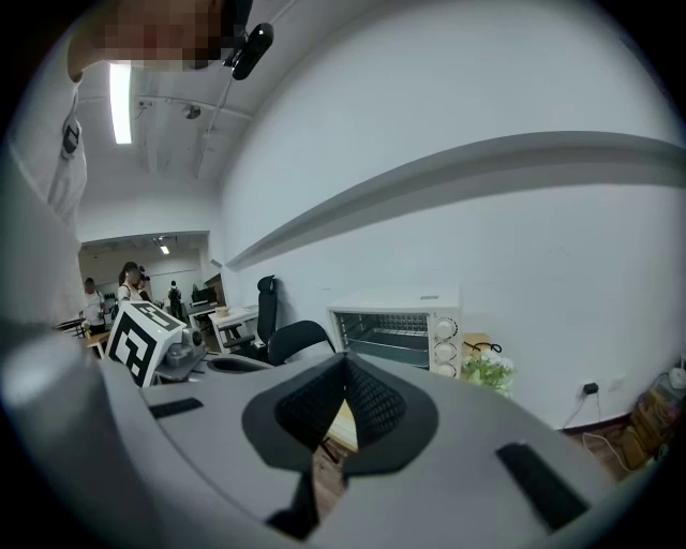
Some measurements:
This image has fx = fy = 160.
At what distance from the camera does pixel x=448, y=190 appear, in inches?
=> About 23.5 inches.
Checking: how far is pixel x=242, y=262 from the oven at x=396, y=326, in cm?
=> Estimated: 235.9 centimeters.
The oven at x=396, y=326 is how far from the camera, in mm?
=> Roughly 688 millimeters from the viewpoint.
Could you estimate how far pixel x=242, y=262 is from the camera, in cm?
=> I'd estimate 219.8 centimeters.
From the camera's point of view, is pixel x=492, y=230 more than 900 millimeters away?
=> no
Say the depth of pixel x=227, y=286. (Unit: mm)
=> Maybe 2638 millimeters.
